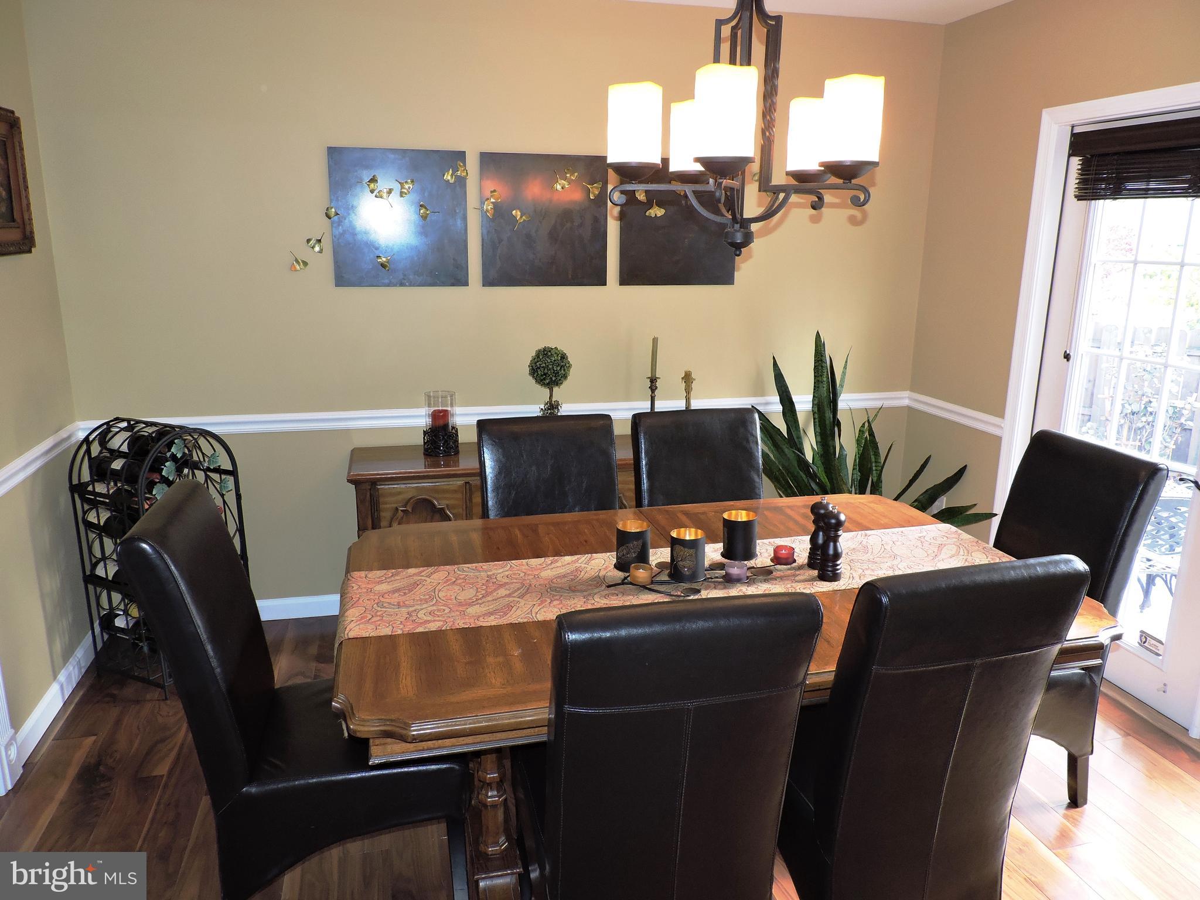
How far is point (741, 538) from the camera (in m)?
2.09
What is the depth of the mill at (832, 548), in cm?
199.7
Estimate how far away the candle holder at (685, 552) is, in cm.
199.6
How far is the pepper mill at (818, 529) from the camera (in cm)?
207.6
